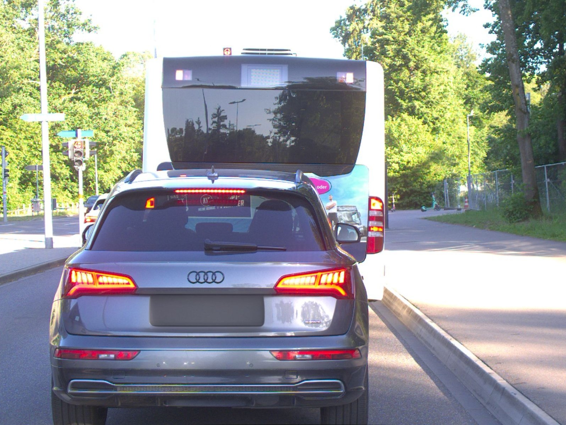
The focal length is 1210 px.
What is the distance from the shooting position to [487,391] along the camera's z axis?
8.90 metres

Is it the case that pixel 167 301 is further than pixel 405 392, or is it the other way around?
pixel 405 392

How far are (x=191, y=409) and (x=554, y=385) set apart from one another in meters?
2.89

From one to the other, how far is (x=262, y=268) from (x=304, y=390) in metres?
0.69

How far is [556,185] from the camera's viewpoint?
44.1m

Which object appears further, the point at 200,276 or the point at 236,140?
the point at 236,140

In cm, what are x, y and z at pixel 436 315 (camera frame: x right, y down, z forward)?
(165, 110, 1307)

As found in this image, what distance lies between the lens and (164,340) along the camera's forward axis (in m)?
6.54

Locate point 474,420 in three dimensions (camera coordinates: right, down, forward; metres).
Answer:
(1.29, 1.39, 8.15)

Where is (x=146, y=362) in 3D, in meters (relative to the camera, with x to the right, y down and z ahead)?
(-0.73, 0.80, 6.51)

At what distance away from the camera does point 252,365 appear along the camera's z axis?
652 cm

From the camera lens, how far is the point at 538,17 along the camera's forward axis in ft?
145

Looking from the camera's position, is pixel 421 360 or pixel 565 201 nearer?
pixel 421 360

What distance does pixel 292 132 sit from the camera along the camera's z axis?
12.4 m

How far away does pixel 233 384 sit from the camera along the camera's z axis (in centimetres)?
649

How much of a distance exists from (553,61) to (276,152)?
4309cm

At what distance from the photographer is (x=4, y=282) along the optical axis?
64.7 ft

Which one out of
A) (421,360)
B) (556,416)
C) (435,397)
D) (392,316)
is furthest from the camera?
(392,316)

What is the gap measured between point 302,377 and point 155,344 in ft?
2.66

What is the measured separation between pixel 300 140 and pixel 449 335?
250cm

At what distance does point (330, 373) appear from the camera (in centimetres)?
653

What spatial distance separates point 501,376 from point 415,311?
522 centimetres

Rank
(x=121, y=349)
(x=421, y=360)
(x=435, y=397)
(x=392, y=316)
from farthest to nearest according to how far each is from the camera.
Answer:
(x=392, y=316) → (x=421, y=360) → (x=435, y=397) → (x=121, y=349)
